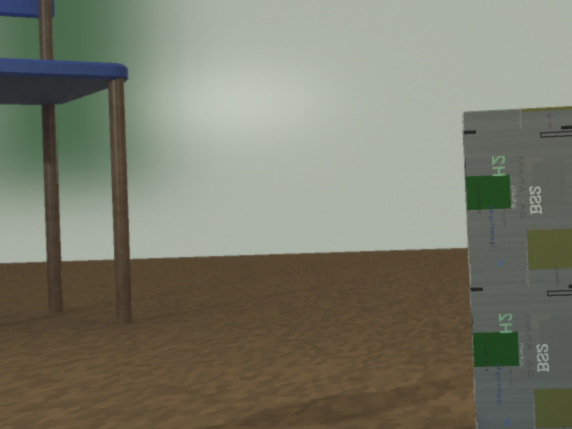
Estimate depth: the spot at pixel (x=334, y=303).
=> 2.15 m.
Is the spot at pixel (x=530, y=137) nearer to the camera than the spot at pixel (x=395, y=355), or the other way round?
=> The spot at pixel (x=530, y=137).
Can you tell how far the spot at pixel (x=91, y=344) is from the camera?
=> 1.59 m.
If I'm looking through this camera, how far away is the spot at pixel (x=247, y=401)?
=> 1.03 m.
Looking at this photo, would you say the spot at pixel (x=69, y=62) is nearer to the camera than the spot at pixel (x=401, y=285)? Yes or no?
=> Yes.
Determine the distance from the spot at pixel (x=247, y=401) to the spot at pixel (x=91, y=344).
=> 0.61 m.
